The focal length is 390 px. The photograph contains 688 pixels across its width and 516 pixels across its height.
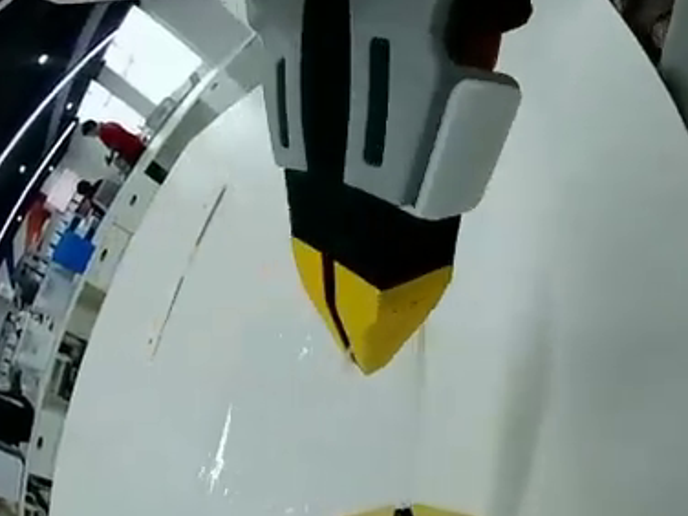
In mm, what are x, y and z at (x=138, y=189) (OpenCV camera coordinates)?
(-1425, -526, 2395)

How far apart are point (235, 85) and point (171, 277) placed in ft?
11.110

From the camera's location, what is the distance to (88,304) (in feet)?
8.481

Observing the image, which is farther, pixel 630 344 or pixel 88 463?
pixel 88 463

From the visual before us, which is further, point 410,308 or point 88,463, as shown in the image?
point 88,463

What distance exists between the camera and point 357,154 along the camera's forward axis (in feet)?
0.282

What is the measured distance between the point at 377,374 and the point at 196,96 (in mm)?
3542

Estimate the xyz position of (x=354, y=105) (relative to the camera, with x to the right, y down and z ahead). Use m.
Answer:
(0.001, -0.034, 0.081)

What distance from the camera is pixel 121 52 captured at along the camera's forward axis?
453.2 centimetres

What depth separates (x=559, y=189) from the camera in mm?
210

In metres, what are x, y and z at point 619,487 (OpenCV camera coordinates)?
(0.112, 0.090, 0.107)

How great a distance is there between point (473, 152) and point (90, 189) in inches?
217.89

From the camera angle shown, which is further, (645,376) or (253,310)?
(253,310)

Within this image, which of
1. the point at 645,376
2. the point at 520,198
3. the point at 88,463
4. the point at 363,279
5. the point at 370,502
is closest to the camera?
the point at 363,279

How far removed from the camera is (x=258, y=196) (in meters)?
0.498

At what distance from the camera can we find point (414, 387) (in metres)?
0.202

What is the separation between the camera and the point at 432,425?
0.597ft

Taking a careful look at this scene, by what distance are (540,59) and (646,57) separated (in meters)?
0.103

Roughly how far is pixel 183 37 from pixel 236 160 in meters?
4.844

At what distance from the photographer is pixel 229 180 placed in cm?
63.2

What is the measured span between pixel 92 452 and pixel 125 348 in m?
0.205

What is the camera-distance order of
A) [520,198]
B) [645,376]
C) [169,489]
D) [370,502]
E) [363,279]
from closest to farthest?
[363,279]
[645,376]
[370,502]
[520,198]
[169,489]

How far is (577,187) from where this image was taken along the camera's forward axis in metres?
0.203
